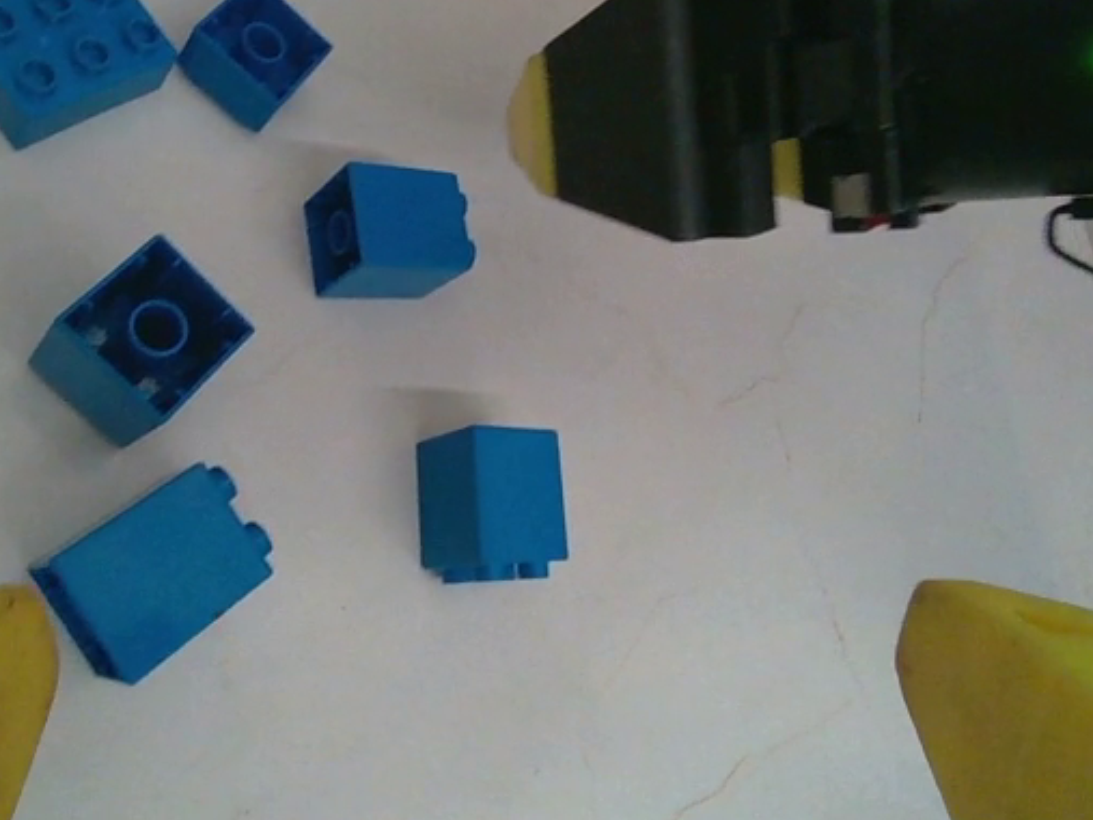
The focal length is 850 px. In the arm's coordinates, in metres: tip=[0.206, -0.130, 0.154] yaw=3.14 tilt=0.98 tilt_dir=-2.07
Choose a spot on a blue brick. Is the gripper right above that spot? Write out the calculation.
Blue brick: pixel (54, 52)
Spot straight below the gripper: (171, 634)
Error right in the image ≈ -0.042 m
Error up in the image ≈ 0.140 m
Image right, in the arm's axes = (cos(yaw), sin(yaw)) = (cos(3.14), sin(3.14)) = (-1.000, 0.002)
Image up, in the arm's axes = (-sin(yaw), cos(yaw)) = (-0.002, -1.000)
Move = error right · image right + error up · image up = -0.042 · (-1.000, 0.002) + 0.140 · (-0.002, -1.000) = (0.042, -0.140) m
Goal = tip + move = (0.206, -0.130) + (0.042, -0.140) = (0.248, -0.270) m
Distance to move = √(0.042² + (-0.140)²) = 0.146 m
Lined up (within 0.02 m)? 0.146 ≥ 0.02, so no
